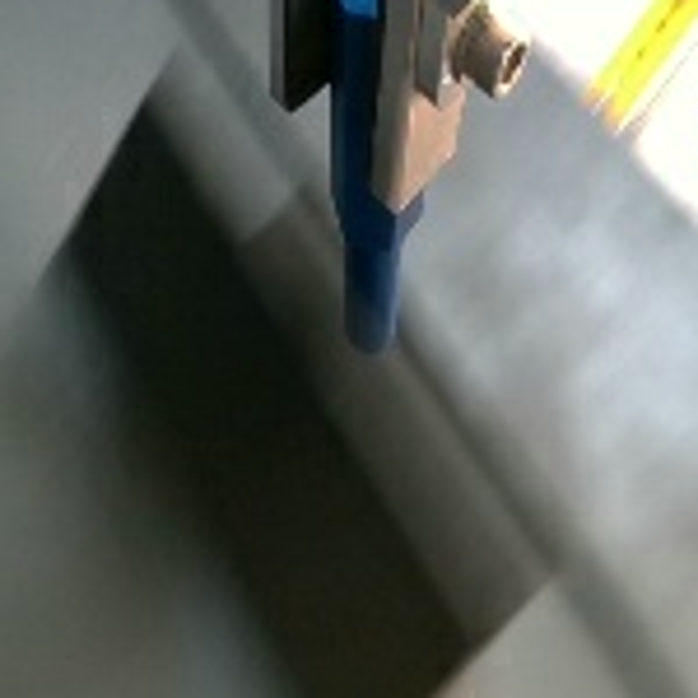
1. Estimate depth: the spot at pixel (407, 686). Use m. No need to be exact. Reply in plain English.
The estimated depth of the spot at pixel (407, 686) from the camera is 0.14 m.
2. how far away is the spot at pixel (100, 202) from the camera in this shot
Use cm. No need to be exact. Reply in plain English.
Along the camera's viewing axis, the spot at pixel (100, 202) is 18 cm out.
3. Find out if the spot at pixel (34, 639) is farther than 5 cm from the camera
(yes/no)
yes
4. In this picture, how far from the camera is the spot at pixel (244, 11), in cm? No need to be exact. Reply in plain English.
The range from the camera to the spot at pixel (244, 11) is 47 cm.
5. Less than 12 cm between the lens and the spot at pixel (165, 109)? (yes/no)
no
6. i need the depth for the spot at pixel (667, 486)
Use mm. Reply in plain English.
The camera is separated from the spot at pixel (667, 486) by 369 mm.
